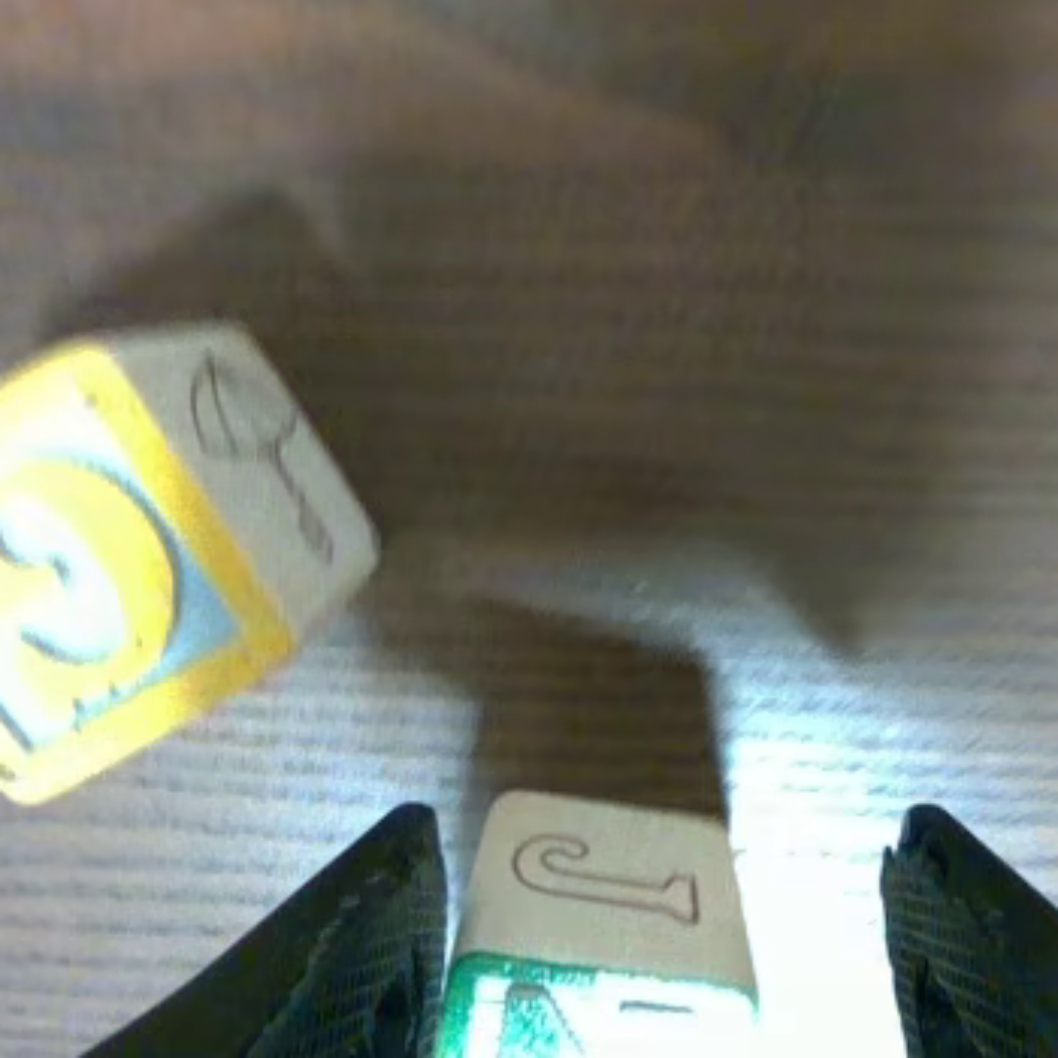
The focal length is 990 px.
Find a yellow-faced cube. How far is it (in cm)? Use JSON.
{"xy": [89, 548], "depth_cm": 7.9}
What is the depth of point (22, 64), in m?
0.099
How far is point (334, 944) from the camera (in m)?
0.069
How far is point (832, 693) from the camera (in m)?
0.117
